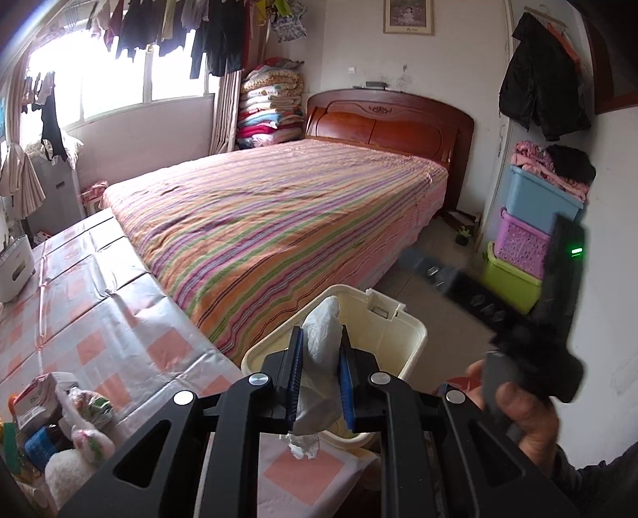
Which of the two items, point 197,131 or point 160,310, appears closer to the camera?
point 160,310

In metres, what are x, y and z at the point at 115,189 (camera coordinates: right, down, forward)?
(-1.093, -0.441, 0.926)

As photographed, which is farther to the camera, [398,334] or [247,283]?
[247,283]

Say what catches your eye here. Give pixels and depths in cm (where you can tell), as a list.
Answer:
- crumpled white tissue [322,339]: 11.1 cm
- striped cover [279,207]: 63.9 cm
- cream plastic trash bin [402,339]: 34.7 cm
- pink-checked cloth [100,319]

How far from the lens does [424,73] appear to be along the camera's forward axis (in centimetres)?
143.7

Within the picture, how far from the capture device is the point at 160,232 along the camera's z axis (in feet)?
1.717

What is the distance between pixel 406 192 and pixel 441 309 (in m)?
0.563

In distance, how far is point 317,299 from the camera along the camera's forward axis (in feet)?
1.171

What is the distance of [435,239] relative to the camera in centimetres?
159.7

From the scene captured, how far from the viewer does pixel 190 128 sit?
7.047 feet

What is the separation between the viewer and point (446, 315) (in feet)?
3.333

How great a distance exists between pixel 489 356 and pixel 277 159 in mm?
1391

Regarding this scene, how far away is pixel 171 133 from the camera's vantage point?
2.007 meters

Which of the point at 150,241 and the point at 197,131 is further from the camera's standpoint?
the point at 197,131

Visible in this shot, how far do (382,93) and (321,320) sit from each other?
2348 mm

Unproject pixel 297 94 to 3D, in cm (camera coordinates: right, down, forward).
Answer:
(-23.5, -196.8, 221.5)

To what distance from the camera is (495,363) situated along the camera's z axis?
5.08 inches

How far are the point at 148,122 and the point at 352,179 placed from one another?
2350 mm
